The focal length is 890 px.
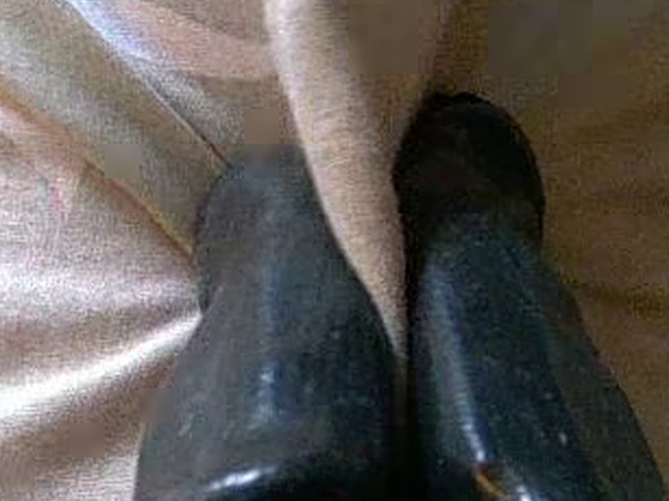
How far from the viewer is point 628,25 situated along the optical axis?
10.7cm

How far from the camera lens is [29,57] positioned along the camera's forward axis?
8.8cm

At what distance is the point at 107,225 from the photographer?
91mm

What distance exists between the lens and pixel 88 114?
0.088 m

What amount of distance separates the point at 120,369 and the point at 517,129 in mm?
47

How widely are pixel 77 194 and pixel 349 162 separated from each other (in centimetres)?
3.8

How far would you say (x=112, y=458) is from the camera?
0.274ft

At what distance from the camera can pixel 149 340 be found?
0.087 metres

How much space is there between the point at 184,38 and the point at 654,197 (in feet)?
0.202

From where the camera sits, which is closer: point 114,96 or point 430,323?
point 430,323

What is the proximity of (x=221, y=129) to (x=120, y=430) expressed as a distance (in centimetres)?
3.2

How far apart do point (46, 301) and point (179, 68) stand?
2.7 centimetres

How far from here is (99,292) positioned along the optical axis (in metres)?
0.088

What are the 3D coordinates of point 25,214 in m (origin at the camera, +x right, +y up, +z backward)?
(-0.032, 0.004, -0.090)

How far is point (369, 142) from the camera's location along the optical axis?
0.066 meters

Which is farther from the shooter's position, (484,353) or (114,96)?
(114,96)

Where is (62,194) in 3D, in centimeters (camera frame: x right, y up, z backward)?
(-2.8, 0.6, -9.1)

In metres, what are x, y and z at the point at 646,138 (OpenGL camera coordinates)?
(0.040, 0.014, -0.111)

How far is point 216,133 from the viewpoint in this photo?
9.0 centimetres
